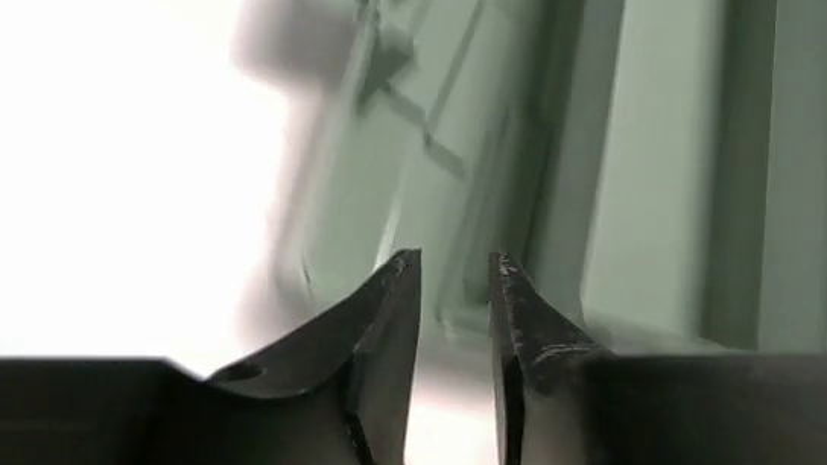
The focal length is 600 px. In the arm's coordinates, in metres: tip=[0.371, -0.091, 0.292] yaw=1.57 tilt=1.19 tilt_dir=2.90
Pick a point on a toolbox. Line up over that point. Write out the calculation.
Toolbox: at (669, 117)
Spot straight below the gripper: (250, 312)
Gap right in the picture ≈ 0.242 m
Gap up in the picture ≈ 0.133 m
Picture right, in the arm's axes = (cos(yaw), sin(yaw)) = (cos(1.57), sin(1.57)) = (0.001, 1.000)
Picture up, in the arm's axes = (-sin(yaw), cos(yaw)) = (-1.000, 0.001)
Move = gap right × picture right + gap up × picture up = 0.242 × (0.001, 1.000) + 0.133 × (-1.000, 0.001) = (-0.133, 0.242) m
New position = tip + move = (0.371, -0.091) + (-0.133, 0.242) = (0.238, 0.151) m
Distance to move = √((-0.133)² + 0.242²) = 0.276 m
Already lined up (within 0.02 m)? 0.276 ≥ 0.02, so no
